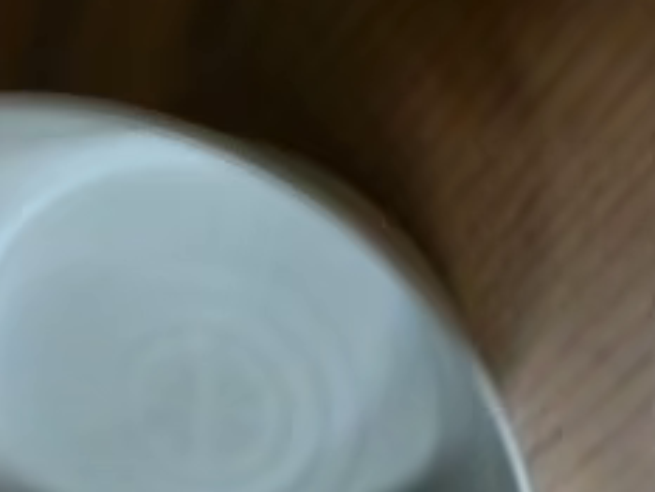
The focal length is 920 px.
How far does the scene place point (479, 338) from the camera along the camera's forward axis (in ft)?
0.51

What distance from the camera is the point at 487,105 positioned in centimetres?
14.3

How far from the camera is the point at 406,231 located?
15.2 cm

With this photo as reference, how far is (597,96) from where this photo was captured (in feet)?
0.46

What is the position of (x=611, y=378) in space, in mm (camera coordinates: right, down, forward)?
(49, 23, 151)

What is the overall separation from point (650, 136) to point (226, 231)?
7.1cm

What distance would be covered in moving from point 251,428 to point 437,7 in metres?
0.08

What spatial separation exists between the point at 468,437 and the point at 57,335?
0.07 meters

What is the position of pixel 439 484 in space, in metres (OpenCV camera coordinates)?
(0.020, 0.042, 0.158)

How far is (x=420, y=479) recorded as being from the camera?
16.0cm

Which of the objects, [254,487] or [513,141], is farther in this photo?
[254,487]

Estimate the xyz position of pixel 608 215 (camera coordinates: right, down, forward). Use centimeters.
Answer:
(4.6, -0.5, 14.3)

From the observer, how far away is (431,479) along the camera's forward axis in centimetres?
15.9

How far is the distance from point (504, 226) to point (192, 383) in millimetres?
62

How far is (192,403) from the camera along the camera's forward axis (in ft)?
0.55

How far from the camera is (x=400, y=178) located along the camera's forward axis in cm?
15.0

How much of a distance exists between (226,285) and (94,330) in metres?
0.03

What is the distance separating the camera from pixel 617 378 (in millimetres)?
151

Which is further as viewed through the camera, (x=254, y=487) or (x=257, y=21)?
(x=254, y=487)

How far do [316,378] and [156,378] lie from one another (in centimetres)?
3.0
